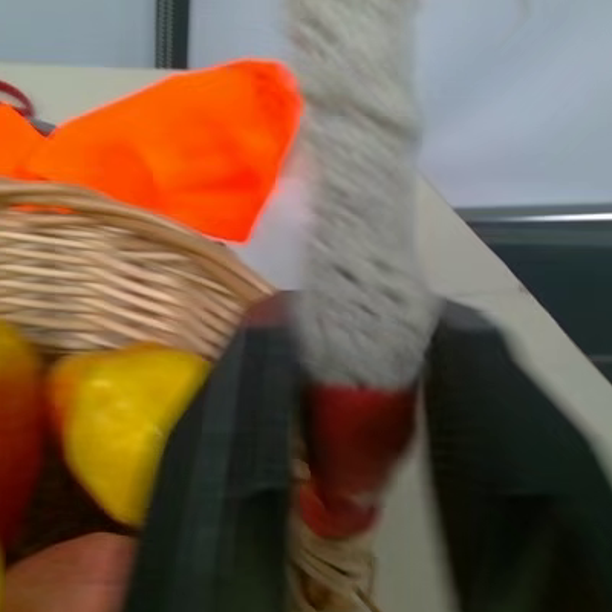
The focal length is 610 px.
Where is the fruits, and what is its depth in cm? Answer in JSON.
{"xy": [124, 416], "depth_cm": 16.9}
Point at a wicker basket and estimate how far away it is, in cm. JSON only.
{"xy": [11, 265], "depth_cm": 21.0}
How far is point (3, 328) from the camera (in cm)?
19.0
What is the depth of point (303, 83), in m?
0.068
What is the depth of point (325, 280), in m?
0.072
